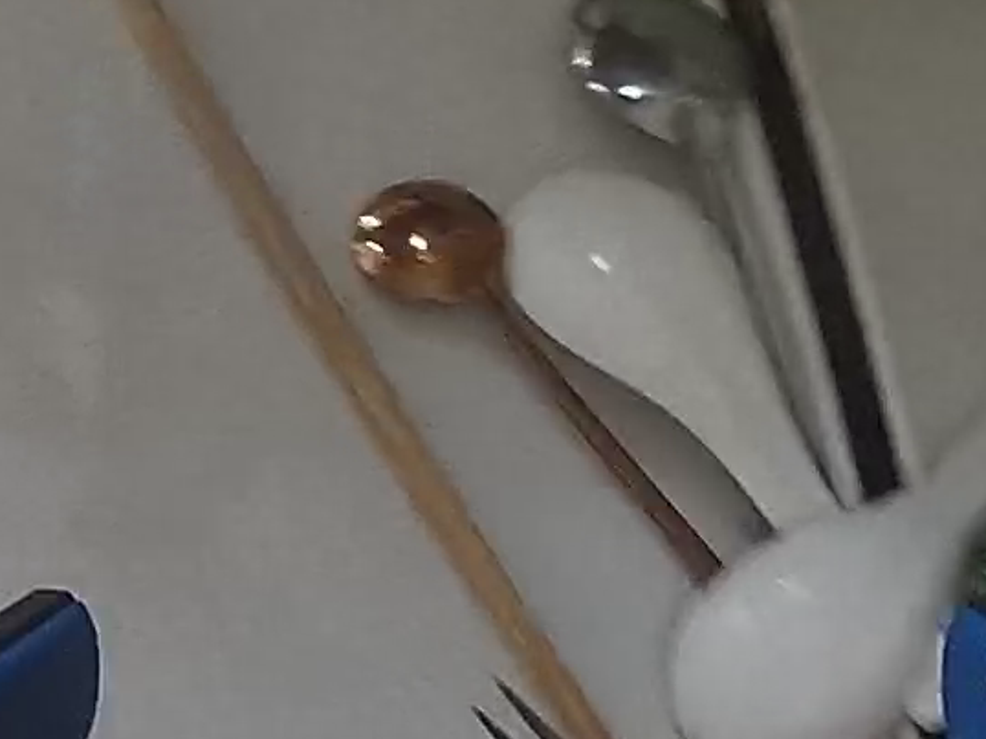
Query: Which direction, left or right, is a sideways-moving arm going if it passes over the black chopstick at [801, 220] before the steel spoon at [653, 44]?
Result: left
Query: Seen from the camera, in which direction would pushing the black chopstick at [801, 220] sideways first bring it nearer to the steel spoon at [653, 44]: left or right?
Result: left
